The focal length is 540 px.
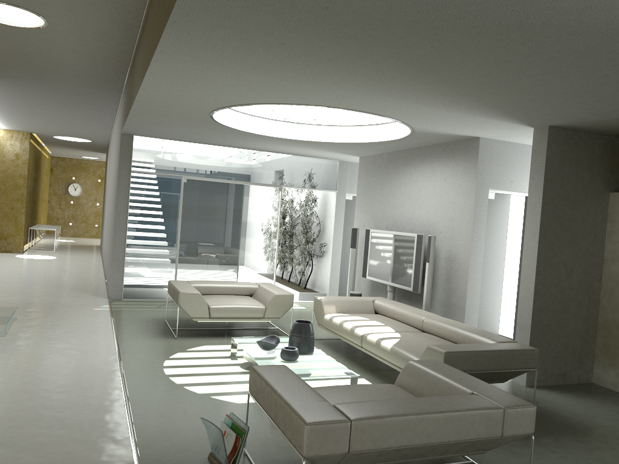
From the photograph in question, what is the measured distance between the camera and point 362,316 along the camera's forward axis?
6.47 metres

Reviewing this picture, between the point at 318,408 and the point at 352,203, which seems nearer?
the point at 318,408

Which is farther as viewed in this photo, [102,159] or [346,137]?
[102,159]

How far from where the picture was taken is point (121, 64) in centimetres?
671

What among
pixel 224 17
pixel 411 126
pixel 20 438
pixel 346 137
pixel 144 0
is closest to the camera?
pixel 224 17

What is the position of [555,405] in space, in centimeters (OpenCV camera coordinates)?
(229, 162, 500)

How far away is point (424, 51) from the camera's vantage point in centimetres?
345

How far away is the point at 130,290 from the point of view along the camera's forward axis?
8.84m

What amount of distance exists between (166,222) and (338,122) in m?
3.41

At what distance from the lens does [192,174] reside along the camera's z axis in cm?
912

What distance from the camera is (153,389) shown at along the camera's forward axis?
4.59 metres

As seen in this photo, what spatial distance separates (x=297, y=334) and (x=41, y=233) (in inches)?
549

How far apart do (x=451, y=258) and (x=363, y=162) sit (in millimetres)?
2976

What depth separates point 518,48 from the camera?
3.27m

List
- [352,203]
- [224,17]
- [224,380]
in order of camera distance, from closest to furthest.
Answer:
[224,17], [224,380], [352,203]

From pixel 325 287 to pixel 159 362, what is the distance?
17.3ft

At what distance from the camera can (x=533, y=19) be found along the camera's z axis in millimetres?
2805

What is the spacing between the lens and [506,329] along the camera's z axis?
6.97 m

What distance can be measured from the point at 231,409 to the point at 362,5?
312cm

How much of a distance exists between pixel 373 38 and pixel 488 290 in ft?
14.6

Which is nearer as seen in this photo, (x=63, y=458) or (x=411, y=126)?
(x=63, y=458)

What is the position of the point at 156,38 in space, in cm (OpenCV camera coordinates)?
(-112, -141, 391)

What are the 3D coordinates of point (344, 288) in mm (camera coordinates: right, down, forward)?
(694, 1110, 10528)
